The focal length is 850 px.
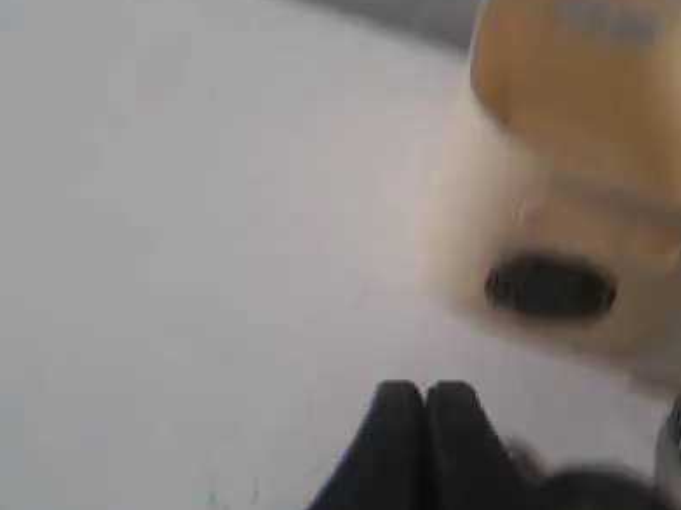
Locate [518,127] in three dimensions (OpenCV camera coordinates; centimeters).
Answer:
(13.4, -9.6, 63.3)

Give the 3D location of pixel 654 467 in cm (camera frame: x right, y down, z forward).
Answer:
(16.8, 11.4, 45.5)

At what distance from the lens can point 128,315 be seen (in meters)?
0.460

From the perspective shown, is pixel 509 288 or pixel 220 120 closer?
pixel 509 288

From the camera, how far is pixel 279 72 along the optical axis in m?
0.633

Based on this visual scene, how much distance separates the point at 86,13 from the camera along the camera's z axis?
2.076ft

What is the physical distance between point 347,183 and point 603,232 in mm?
199

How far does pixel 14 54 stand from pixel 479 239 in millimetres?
345

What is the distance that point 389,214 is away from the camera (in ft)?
1.806

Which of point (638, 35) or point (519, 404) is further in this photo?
point (638, 35)

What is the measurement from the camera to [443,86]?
2.190 ft

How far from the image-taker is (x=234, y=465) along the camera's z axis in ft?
1.351

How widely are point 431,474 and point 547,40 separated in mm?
559

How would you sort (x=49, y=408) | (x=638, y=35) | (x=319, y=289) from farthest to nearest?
1. (x=638, y=35)
2. (x=319, y=289)
3. (x=49, y=408)

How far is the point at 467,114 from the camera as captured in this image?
0.407 metres

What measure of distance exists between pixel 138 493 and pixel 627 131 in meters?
0.428

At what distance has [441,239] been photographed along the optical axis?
1.516 ft
